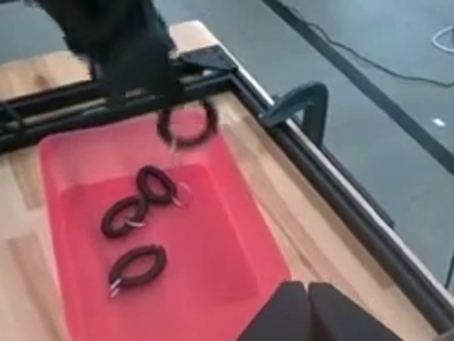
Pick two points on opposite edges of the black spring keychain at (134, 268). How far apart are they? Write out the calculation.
True size ~ 5.7 cm
Endpoints: (109, 278), (165, 256)
Size in the image = sqrt((165 - 109)**2 + (278 - 256)**2) = 60 px
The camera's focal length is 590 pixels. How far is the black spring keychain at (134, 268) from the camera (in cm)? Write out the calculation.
Depth = focal length * true size / size in the image = 590 * 5.7 / 60 = 56.0 cm
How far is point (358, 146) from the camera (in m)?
2.049
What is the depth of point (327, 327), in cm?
8.6
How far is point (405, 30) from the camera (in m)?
2.633
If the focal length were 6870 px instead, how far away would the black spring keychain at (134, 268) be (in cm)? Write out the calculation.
Depth = focal length * true size / size in the image = 6870 * 5.7 / 60 = 652.6 cm
